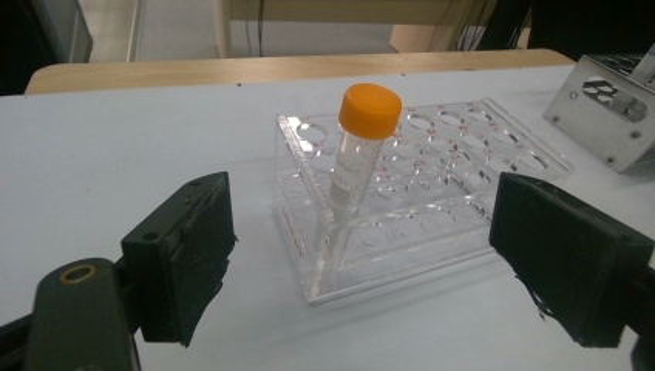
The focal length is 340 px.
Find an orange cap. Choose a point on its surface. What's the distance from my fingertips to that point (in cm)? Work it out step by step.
Where the fingertips would meet: pixel (357, 191), depth ≈ 11.2 cm
Orange cap: pixel (371, 104), depth ≈ 11.3 cm
Forward = object depth - fingertip depth = 11.3 - 11.2 = 0.1 cm
Right of the fingertips ≈ 0.5 cm
Down from the fingertips ≈ -2.9 cm
Distance = √(forward² + right² + down²) = √(0.1² + 0.5² + (-2.9)²) = 2.9 cm
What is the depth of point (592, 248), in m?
0.068
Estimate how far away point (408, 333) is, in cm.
18.3
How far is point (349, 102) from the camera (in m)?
0.114
